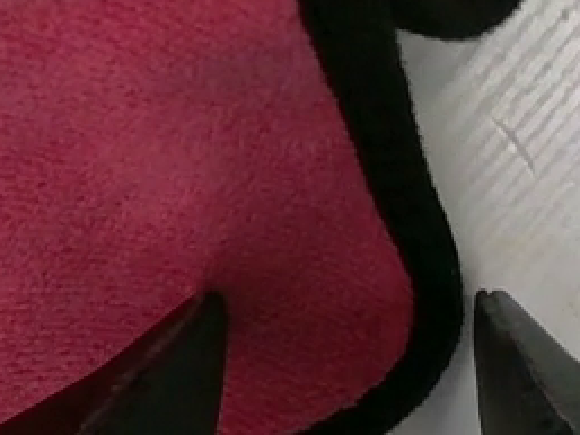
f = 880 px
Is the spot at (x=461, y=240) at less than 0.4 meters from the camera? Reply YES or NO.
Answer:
YES
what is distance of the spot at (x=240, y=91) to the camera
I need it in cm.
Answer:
13.8 centimeters
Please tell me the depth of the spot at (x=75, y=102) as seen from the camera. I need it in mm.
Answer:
138 millimeters
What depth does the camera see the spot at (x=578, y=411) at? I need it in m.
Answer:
0.091 meters
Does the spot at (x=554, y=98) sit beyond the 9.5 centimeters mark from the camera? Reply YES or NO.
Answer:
YES
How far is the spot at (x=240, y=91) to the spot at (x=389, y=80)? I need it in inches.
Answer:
0.9 inches
